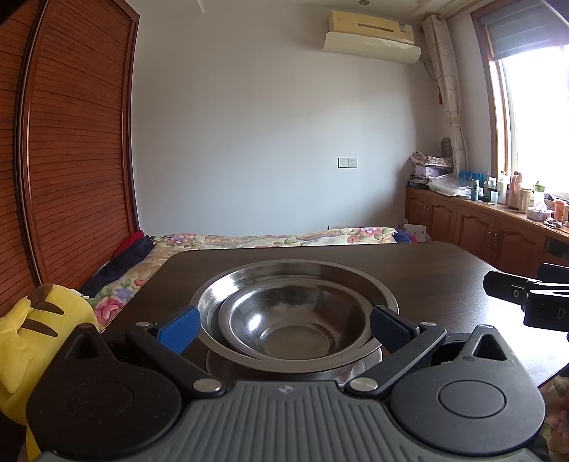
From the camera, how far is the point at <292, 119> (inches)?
80.4 inches
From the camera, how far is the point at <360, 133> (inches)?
83.3 inches
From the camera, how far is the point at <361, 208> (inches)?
91.4 inches
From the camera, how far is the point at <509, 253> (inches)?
43.5 inches
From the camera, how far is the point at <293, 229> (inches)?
91.8 inches
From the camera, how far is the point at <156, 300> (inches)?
14.2 inches
